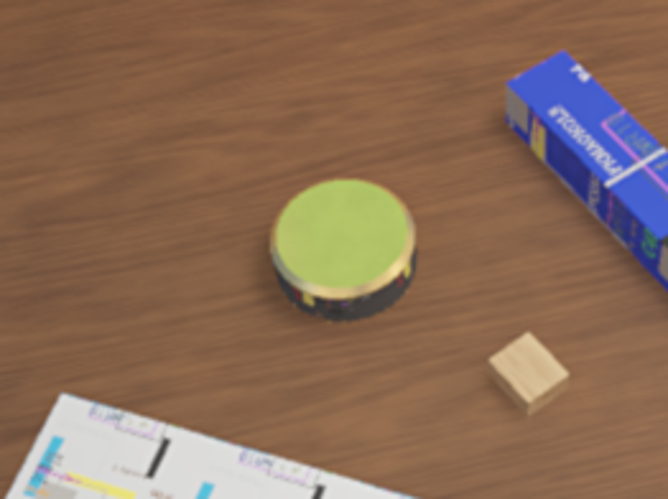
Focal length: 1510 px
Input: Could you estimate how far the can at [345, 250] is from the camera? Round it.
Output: ~34 inches
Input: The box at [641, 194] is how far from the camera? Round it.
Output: ~34 inches
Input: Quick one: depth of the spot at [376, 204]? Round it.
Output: ~35 inches
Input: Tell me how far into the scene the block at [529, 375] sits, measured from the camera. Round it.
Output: ~33 inches
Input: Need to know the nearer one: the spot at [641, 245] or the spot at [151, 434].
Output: the spot at [151, 434]
